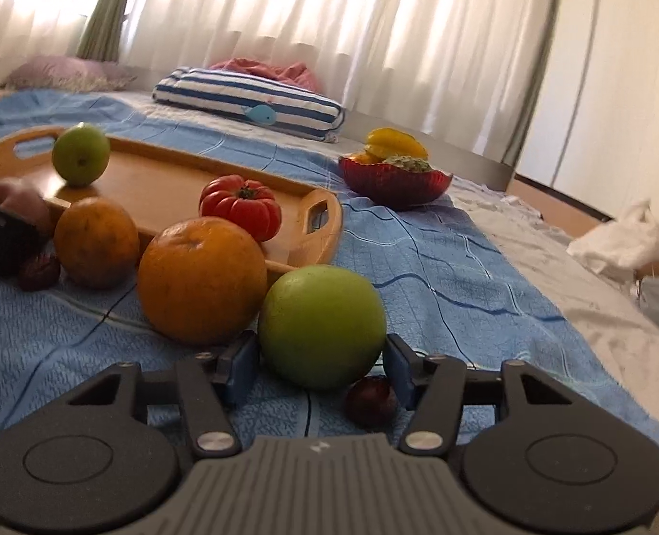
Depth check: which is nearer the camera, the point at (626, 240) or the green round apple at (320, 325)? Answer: the green round apple at (320, 325)
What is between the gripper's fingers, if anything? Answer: A round green fruit is between the gripper's fingers.
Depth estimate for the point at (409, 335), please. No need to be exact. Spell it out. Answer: twenty-one centimetres
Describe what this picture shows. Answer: A black gripper is in front of a row of round fruits on a blue cloth, with a tray, a red bowl and a striped pillow behind them near a curtained window.
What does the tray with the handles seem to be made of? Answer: It seems to be made of wood.
